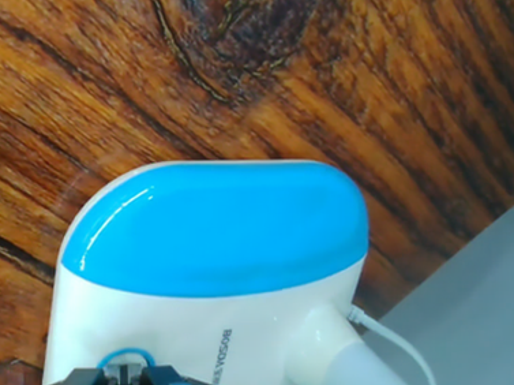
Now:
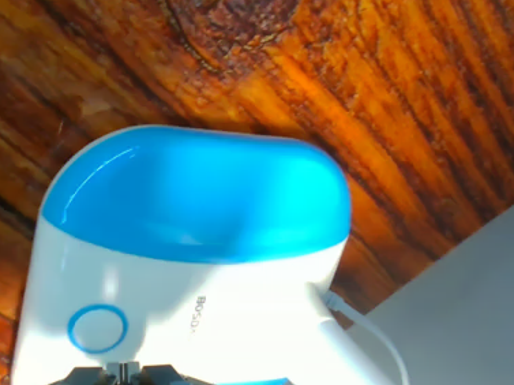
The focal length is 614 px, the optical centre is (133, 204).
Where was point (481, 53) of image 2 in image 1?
[488, 56]
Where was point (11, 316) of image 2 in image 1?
[34, 363]
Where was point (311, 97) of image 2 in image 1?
[322, 116]
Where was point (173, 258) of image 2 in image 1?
[198, 295]
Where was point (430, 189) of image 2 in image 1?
[441, 192]
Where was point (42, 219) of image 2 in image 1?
[61, 266]
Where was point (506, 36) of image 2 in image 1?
[512, 36]
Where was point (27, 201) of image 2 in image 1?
[45, 248]
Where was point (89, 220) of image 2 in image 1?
[111, 266]
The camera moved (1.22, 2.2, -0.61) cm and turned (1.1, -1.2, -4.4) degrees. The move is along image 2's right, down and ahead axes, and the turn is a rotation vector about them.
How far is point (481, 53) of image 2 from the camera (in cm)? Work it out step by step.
In image 1: (488, 56)
Lens distortion: small
With the camera's turn undone = (488, 56) rotated by (-1.1, 1.2, 4.4) degrees = (514, 95)
Shift in y = 95 - 53 = 42 px
Pixels from centre = 95 - 204 = -109 px
Depth = (focal length * move down - pixels from centre * move ahead) / shift = (614 * 2.2 - (-109) * (-0.61)) / 42 = (1350.8 - 66.49) / 42 = 1284.31 / 42 = 30.6 cm
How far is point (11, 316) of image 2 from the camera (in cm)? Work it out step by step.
In image 1: (34, 363)
Lens distortion: small
With the camera's turn undone = (34, 363) rotated by (-1.1, 1.2, 4.4) degrees = (34, 367)
Shift in y = 367 - 316 = 51 px
Pixels from centre = 367 - 204 = 163 px
Depth = (focal length * move down - pixels from centre * move ahead) / shift = (614 * 2.2 - 163 * (-0.61)) / 51 = (1350.8 - (-99.43)) / 51 = 1450.23 / 51 = 28.4 cm
